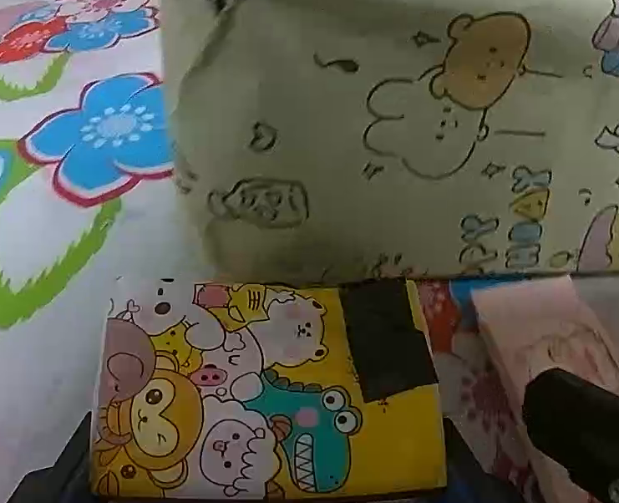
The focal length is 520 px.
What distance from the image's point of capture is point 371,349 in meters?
0.109

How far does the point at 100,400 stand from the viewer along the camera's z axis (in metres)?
0.097

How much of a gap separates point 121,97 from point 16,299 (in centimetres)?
11.7

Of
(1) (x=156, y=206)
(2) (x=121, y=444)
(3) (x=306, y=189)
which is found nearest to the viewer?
(2) (x=121, y=444)

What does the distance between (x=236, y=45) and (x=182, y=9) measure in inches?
0.46

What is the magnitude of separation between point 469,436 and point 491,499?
4.2 centimetres

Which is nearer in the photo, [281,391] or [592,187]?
[281,391]

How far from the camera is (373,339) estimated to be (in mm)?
111

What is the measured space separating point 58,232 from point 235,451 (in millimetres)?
108

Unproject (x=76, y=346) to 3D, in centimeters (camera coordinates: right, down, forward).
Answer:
(-6.5, 2.6, 13.2)

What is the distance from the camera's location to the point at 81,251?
0.512 feet

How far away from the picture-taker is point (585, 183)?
0.124 meters

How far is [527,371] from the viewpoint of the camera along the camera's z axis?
12.8cm

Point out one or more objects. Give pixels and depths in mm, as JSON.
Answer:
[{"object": "yellow cartoon tissue pack", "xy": [260, 398], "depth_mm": 101}]

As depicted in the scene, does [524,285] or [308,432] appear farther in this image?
[524,285]

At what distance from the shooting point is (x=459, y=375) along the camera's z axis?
0.443 ft

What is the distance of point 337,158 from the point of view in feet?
0.356

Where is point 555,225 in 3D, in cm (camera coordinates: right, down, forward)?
(7.1, -0.8, 13.6)
